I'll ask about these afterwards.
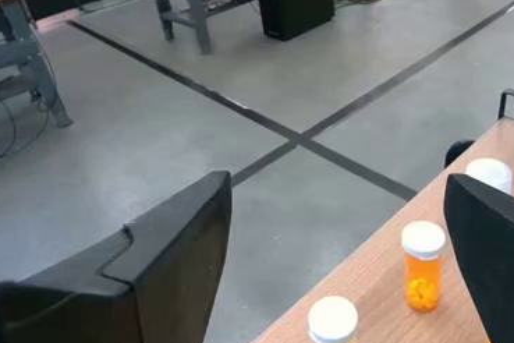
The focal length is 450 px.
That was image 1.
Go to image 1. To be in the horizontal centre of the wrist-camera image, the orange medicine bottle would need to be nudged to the left.
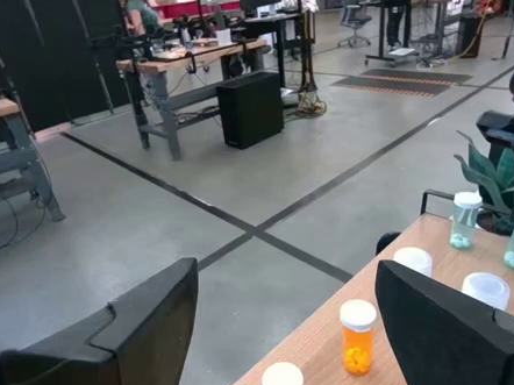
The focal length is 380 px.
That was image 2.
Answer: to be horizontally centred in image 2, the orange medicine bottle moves left.
